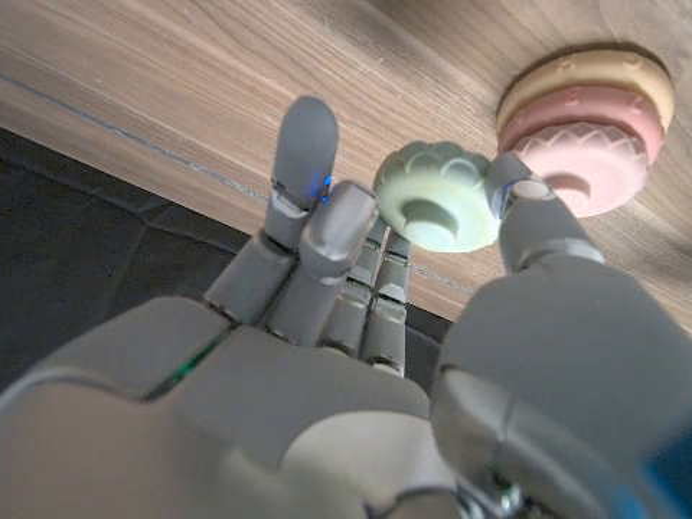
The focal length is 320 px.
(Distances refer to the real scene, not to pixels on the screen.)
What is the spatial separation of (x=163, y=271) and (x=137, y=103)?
0.367 meters

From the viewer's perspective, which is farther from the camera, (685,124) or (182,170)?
(182,170)

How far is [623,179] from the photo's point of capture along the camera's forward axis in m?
0.169

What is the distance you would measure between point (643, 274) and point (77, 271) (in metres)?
0.885

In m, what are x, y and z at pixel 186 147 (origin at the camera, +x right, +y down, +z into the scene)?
(-0.212, -0.137, 0.449)

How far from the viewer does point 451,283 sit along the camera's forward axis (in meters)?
0.587

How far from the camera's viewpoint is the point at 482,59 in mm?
195

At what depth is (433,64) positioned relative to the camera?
0.687 ft

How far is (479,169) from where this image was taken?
119 mm

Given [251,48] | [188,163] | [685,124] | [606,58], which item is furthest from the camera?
[188,163]

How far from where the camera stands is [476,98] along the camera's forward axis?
220mm

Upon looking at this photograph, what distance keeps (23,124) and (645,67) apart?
81.3cm

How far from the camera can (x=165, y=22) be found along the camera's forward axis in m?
0.260

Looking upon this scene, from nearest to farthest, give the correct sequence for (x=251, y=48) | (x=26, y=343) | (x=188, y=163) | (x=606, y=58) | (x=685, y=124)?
(x=606, y=58), (x=685, y=124), (x=251, y=48), (x=188, y=163), (x=26, y=343)

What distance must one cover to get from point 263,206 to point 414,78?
37.6 centimetres

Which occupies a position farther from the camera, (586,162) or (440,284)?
(440,284)

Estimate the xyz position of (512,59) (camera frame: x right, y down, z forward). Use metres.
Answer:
(0.099, -0.108, 0.188)

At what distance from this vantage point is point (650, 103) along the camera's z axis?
0.160 m

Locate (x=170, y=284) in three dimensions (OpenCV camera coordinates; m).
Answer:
(-0.352, 0.048, 0.670)

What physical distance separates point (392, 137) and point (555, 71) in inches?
5.33

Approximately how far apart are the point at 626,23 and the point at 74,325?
81.1cm

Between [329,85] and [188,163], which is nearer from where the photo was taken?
[329,85]

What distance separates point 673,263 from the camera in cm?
30.5
